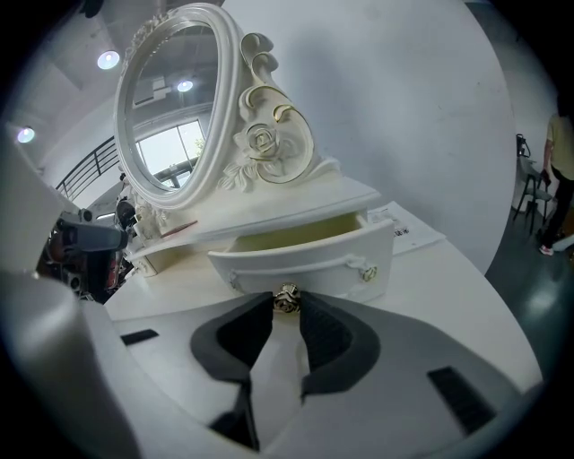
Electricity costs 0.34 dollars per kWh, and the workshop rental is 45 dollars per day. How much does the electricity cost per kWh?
The electricity costs 0.34 dollars per kWh.
I'd like the distance from the camera to the surface at (254, 116). (in cm) No need to be exact. Leave out the unit.
20
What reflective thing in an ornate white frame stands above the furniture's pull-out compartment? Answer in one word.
Mirror
For the surface at (295, 177) and the small metal knob at (287, 298), whose distance to the camera is larger?
surface at (295, 177)
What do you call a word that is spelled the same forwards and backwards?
A word that reads the same in both directions is called a palindrome.
What's the distance to the surface at (260, 159) from the camera position? (in cm) No need to be exact. Leave out the unit.
21
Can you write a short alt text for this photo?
A wide-angle view of a robot gripper in front of a white vanity with an open drawer and an ornate oval mirror.
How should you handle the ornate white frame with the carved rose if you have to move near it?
Keep your gripper clear of it and move slowly, since the carved decoration could chip if bumped.
